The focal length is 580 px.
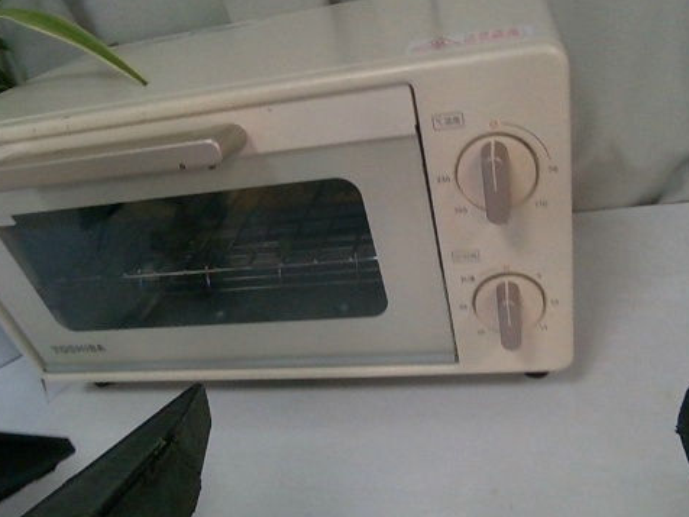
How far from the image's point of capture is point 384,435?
1.098 ft

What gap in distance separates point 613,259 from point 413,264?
21.6 cm

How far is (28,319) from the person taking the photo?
0.385 m

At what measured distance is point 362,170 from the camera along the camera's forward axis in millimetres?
266

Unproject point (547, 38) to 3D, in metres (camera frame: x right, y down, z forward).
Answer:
(0.081, -0.088, 0.225)

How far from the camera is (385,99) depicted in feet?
0.801

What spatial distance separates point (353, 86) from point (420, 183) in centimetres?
5.2

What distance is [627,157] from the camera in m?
0.442

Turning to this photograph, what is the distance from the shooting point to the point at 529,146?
9.51 inches

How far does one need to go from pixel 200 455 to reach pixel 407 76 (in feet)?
0.603

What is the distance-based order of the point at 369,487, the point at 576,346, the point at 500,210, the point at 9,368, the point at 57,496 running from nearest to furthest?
the point at 57,496 → the point at 500,210 → the point at 369,487 → the point at 576,346 → the point at 9,368

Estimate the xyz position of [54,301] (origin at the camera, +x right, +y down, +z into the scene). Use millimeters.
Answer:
(-181, 27, 371)

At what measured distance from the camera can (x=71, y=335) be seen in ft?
1.254

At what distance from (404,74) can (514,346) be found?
5.52 inches

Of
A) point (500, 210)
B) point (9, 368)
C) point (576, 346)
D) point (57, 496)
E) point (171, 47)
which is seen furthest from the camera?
point (9, 368)

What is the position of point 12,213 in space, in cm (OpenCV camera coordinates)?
(-18.3, -2.5, 33.1)

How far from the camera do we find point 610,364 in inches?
13.40

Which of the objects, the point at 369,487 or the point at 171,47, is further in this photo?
the point at 171,47

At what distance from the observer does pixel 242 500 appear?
0.318 meters

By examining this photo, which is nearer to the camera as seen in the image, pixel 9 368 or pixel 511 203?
pixel 511 203

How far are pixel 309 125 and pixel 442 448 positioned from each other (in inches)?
7.45

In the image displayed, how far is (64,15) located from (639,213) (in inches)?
19.54

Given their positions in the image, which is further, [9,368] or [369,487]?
[9,368]
